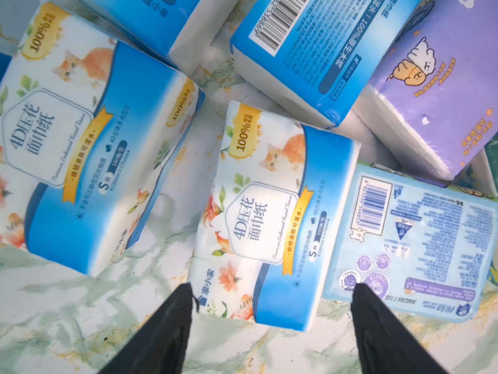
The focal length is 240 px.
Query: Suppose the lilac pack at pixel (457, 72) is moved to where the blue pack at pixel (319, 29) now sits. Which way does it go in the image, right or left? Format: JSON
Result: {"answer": "left"}
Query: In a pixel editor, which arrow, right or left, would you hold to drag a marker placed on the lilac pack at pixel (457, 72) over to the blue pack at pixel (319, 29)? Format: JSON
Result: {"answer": "left"}
